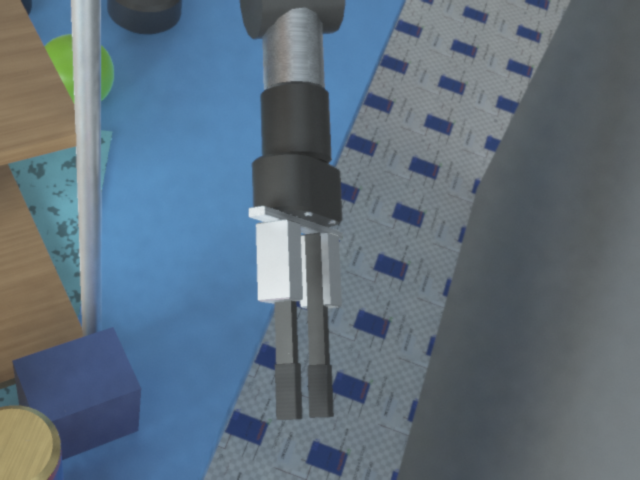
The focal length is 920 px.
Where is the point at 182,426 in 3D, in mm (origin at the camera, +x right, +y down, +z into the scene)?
(-99, 134, 664)

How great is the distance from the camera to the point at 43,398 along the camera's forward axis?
1.923 ft

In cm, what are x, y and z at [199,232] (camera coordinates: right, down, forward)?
(-10.1, -0.6, 77.0)

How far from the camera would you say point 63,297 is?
2.281 feet

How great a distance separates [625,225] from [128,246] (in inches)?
16.30

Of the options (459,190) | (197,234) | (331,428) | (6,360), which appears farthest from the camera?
(459,190)

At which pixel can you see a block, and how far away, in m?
(82, 390), 0.594 m

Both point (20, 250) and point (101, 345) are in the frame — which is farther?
point (20, 250)

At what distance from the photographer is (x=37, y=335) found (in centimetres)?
67.2

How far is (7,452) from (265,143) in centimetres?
25.3

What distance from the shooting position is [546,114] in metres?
1.45

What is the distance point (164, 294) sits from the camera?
72.8 centimetres

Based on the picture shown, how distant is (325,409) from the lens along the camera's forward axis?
61.1 centimetres

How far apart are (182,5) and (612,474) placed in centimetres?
61.3

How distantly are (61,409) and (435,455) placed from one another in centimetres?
82.1

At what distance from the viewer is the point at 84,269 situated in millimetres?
582

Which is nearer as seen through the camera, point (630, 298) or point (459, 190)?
point (630, 298)

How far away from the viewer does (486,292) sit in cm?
139.4
